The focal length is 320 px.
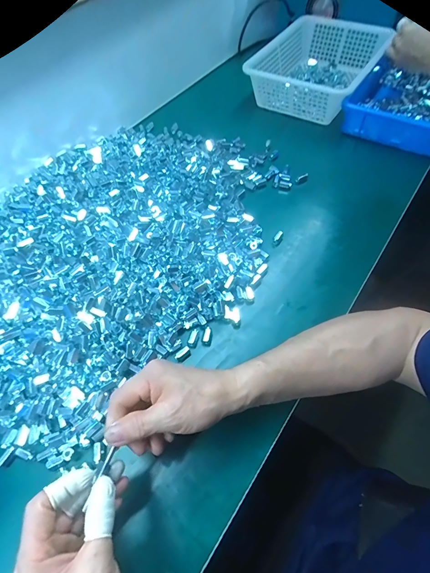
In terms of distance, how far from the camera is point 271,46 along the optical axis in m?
0.72

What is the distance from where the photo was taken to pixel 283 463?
525mm

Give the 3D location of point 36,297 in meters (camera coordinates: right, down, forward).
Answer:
(-0.228, 0.014, 0.410)

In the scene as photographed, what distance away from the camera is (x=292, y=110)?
27.41 inches

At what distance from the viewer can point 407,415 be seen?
2.055 feet

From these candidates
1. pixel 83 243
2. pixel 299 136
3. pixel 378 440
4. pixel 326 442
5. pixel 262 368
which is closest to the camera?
pixel 262 368

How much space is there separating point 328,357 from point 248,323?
0.13m

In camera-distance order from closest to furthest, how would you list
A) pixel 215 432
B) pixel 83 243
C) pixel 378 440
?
pixel 215 432 < pixel 83 243 < pixel 378 440

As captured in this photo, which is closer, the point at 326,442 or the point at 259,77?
the point at 326,442

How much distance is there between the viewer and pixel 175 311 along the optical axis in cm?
43.3

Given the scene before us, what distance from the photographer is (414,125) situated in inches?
22.41

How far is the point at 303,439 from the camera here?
0.55m

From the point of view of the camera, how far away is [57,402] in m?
0.38

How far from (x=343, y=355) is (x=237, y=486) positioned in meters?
0.18

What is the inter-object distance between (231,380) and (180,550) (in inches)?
6.77

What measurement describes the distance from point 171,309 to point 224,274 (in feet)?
0.30

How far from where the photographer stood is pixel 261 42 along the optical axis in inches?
31.46

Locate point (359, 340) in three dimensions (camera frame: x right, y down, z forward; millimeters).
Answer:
(159, 59, 353)

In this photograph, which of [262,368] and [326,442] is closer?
[262,368]

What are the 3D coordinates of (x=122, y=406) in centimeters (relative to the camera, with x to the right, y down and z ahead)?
(-8.8, 11.3, 30.4)

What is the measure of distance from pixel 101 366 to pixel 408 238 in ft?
2.46

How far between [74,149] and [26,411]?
47.4 centimetres

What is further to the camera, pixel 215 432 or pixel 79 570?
pixel 215 432
